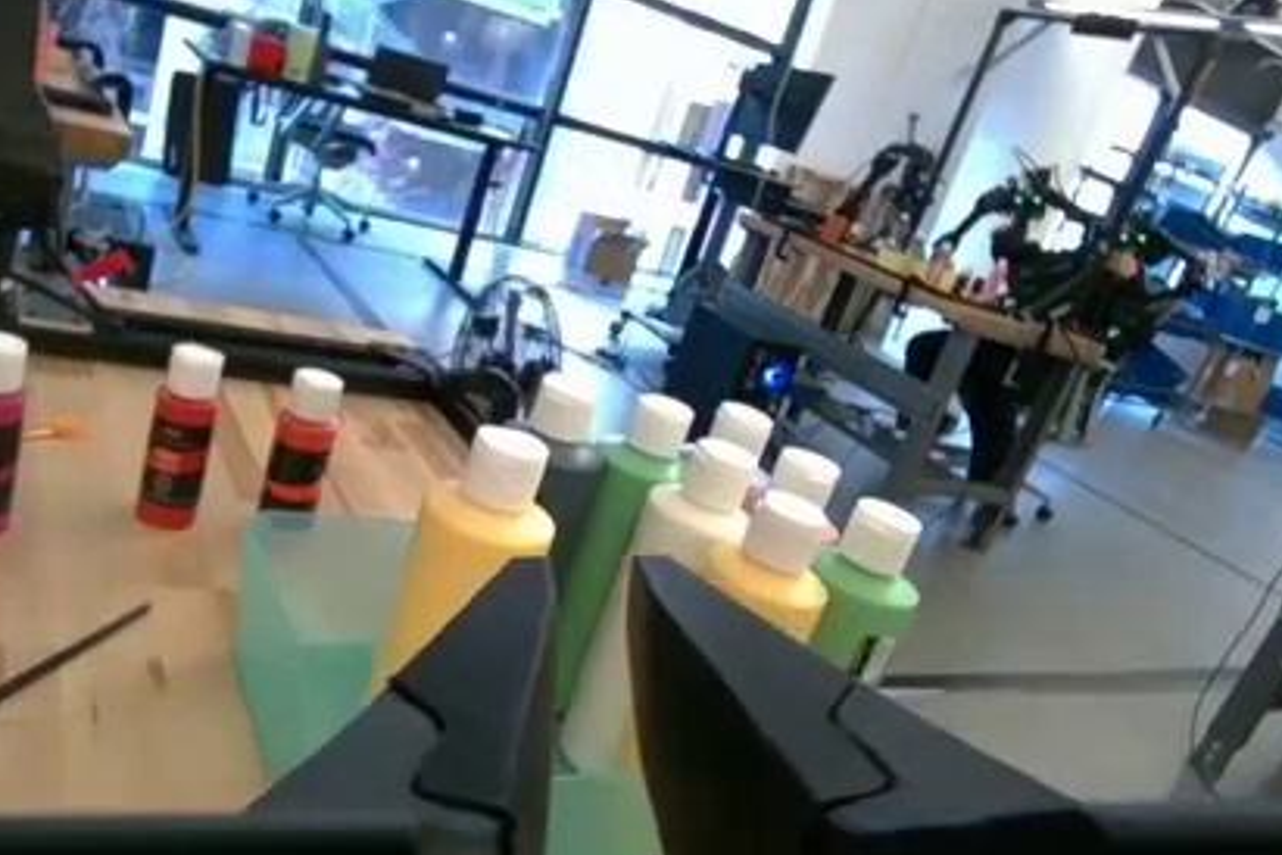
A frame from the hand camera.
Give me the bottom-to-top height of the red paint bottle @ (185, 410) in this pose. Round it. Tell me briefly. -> I'd say 4 inches.
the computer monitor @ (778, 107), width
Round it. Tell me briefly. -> Around 12 inches, I'd say.
